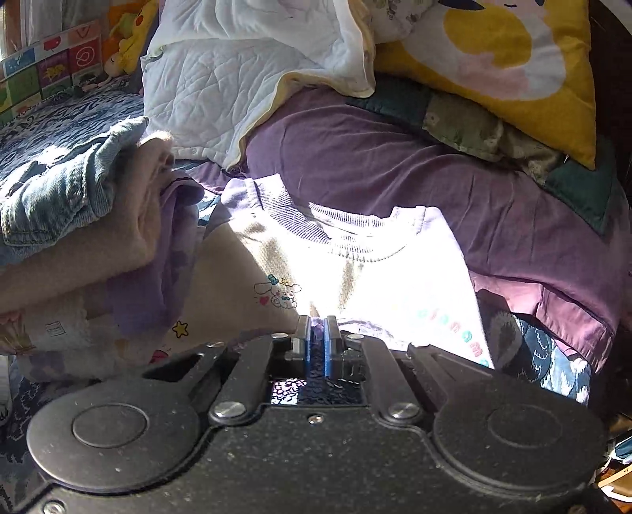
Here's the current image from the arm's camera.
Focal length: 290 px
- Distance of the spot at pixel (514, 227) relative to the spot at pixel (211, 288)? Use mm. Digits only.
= 308
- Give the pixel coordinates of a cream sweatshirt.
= (355, 269)
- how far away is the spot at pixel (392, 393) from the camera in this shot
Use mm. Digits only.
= 68
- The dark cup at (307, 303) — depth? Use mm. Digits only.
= No dark cup visible.
